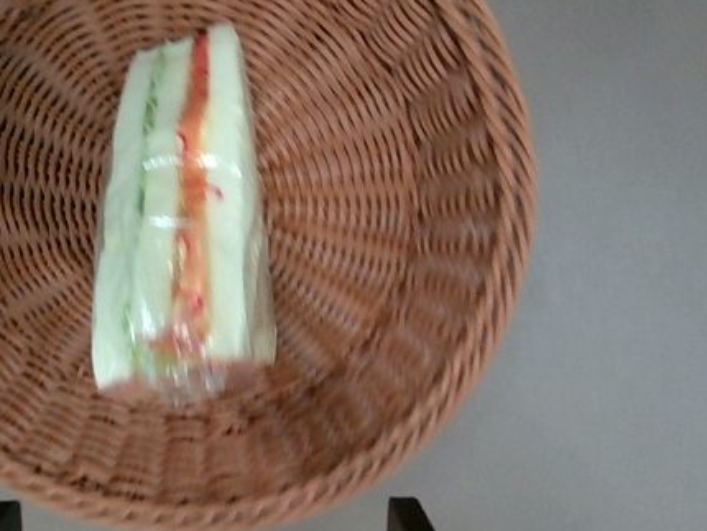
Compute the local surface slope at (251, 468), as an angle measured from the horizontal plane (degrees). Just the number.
57

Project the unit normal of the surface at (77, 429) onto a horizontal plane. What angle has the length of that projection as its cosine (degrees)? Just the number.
32

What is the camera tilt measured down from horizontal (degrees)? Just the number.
77

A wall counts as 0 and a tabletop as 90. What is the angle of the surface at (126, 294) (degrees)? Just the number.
43

